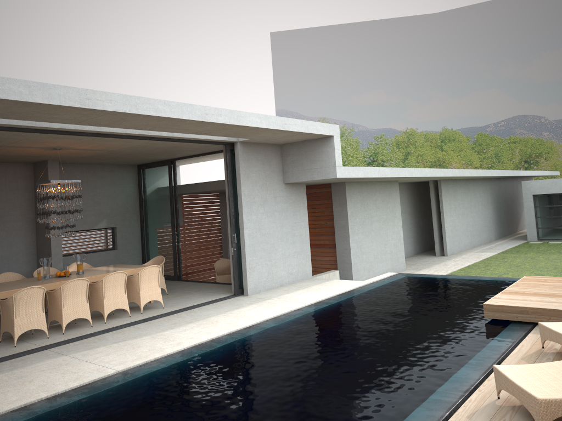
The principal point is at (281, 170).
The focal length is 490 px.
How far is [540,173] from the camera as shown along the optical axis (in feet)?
85.0

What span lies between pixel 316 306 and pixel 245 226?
2439 millimetres

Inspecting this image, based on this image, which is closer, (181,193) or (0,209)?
(0,209)

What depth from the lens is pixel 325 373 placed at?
17.6ft

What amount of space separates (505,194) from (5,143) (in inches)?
948

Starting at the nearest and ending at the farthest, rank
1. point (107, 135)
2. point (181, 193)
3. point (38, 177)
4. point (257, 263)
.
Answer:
point (107, 135) → point (257, 263) → point (38, 177) → point (181, 193)

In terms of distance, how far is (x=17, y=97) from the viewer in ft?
18.0

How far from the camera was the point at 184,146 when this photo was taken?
10516 mm

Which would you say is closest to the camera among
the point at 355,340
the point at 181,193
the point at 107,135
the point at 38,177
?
the point at 355,340

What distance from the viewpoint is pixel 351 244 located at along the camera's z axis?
44.2ft

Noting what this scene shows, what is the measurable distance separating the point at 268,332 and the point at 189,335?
122cm

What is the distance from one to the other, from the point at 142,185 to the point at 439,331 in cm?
964

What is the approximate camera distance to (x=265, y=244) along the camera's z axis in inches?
422

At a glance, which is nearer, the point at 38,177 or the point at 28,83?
the point at 28,83

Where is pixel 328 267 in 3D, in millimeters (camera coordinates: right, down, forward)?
(1386, 2864, 14163)

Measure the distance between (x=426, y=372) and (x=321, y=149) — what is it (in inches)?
243

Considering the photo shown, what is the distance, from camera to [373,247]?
14.4 metres

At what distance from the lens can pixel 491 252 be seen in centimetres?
1910

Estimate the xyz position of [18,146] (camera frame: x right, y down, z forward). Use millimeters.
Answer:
(-4824, -428, 8927)

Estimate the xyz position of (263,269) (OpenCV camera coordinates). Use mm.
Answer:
(-378, 2177, 10592)

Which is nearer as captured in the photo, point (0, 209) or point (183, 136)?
point (183, 136)

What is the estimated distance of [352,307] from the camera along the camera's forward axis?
8.46 m

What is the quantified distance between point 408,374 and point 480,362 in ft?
2.91
